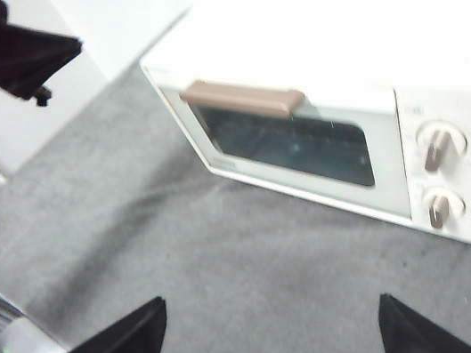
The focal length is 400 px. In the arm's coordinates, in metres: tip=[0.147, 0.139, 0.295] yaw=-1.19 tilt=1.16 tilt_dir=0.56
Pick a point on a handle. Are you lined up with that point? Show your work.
Handle: pixel (273, 102)
Where the gripper would land if lowered vertically: below the image
Error right in the image: about -0.028 m
Error up in the image: about 0.244 m
Image right, in the arm's axes = (cos(yaw), sin(yaw)) = (cos(-1.19), sin(-1.19)) = (0.372, -0.928)
Image up, in the arm's axes = (-sin(yaw), cos(yaw)) = (0.928, 0.372)
Move = error right * image right + error up * image up = -0.028 * (0.372, -0.928) + 0.244 * (0.928, 0.372) = (0.216, 0.117) m
Goal = tip + move = (0.147, 0.139) + (0.216, 0.117) = (0.363, 0.256) m
Distance to move = sqrt(0.216^2 + 0.117^2) = 0.246 m
Lined up (within 0.02 m)? 0.246 >= 0.02, so no
